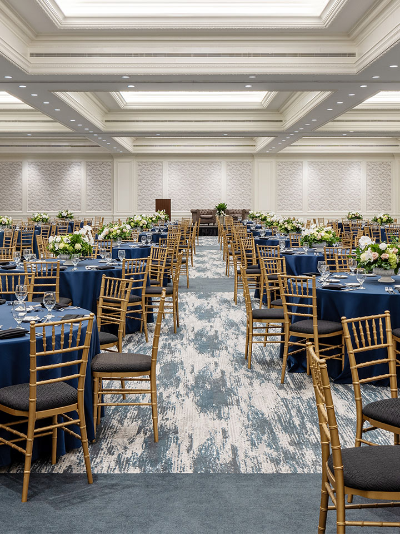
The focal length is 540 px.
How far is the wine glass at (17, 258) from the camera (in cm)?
680.5
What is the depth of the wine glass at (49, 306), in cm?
367.4
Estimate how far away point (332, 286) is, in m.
5.05
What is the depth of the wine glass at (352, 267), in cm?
553.5
